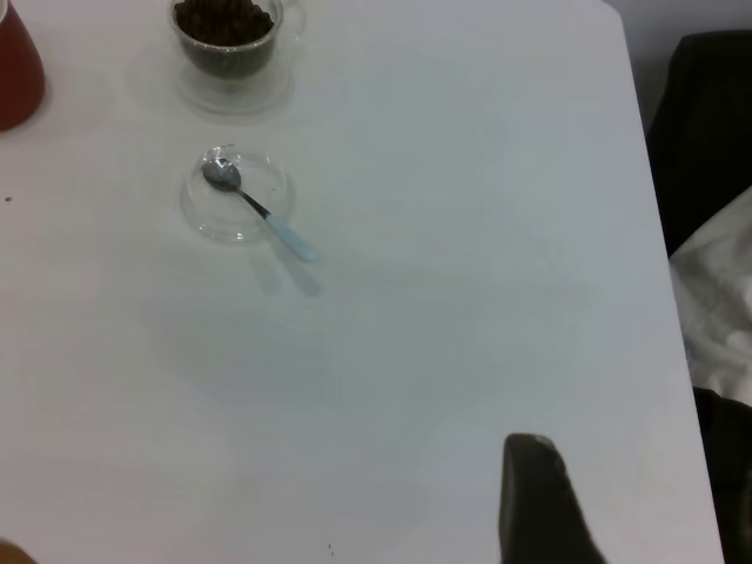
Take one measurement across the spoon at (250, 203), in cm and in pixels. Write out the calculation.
Physical span: about 11.8 cm
Opposite edges: (207, 160), (310, 263)
Span in the image = sqrt((310 - 207)^2 + (263 - 160)^2) = 146 px
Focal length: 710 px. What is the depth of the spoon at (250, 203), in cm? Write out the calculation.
Depth = focal length * physical span / span in the image = 710 * 11.8 / 146 = 57.4 cm
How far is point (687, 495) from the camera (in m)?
0.475
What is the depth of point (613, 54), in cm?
69.3
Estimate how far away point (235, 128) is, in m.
0.598
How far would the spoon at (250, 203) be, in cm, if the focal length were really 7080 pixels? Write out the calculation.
Depth = focal length * physical span / span in the image = 7080 * 11.8 / 146 = 572.2 cm
